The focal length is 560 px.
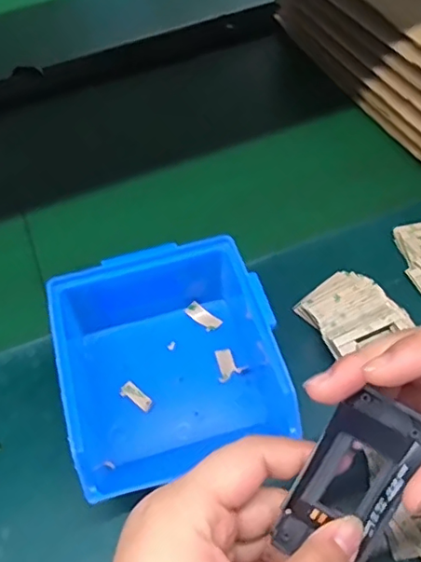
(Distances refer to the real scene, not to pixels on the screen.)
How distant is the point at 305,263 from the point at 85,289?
171mm

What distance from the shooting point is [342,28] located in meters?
0.529

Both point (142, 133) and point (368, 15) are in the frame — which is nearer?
point (368, 15)

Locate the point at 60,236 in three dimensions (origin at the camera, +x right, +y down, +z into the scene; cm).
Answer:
(-12.6, -3.7, 46.3)

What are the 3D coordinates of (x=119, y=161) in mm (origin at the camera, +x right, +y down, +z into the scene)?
(-107, -139, 647)

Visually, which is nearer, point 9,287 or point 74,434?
point 74,434

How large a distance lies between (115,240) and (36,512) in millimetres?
229

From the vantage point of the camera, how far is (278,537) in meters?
0.230

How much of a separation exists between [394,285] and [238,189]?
167 millimetres

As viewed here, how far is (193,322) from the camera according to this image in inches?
15.33

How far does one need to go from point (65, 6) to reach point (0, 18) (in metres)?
0.088

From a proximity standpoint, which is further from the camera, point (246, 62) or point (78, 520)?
point (246, 62)

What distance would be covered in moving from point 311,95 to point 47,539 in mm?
547

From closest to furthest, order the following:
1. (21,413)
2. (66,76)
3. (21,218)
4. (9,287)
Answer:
(21,413) < (9,287) < (21,218) < (66,76)

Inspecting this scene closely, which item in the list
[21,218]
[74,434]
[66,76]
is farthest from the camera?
[66,76]

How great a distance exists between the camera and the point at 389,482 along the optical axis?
0.224 meters

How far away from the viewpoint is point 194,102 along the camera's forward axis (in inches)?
25.77

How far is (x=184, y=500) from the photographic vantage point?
20.8 cm

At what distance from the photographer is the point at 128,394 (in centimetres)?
35.9

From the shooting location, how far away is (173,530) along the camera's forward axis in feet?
0.655

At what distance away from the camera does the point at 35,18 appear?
2.453 ft

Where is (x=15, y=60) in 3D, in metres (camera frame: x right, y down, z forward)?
(-0.273, -0.309, 0.770)

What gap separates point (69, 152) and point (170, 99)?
0.439ft
